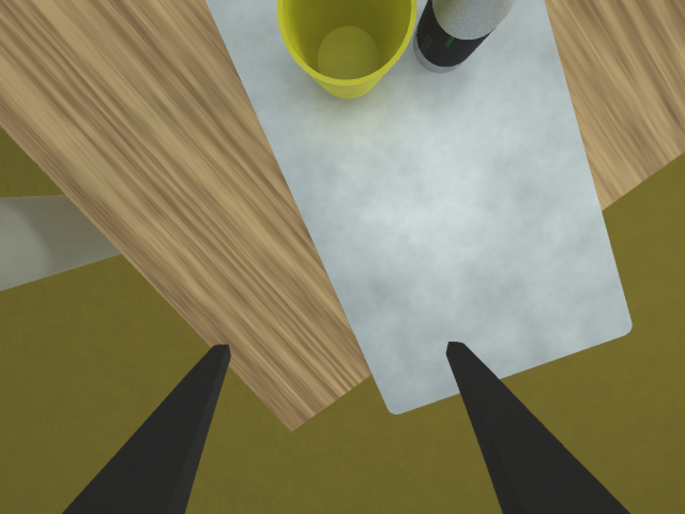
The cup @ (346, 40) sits 25.7 cm from the camera.
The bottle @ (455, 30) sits 19.4 cm from the camera.
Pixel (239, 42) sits 26.3 cm from the camera.
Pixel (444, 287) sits 29.9 cm from the camera.
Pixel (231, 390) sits 119.5 cm from the camera.
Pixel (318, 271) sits 30.1 cm from the camera.
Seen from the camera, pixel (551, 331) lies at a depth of 30.5 cm.
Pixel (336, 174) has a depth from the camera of 28.2 cm.
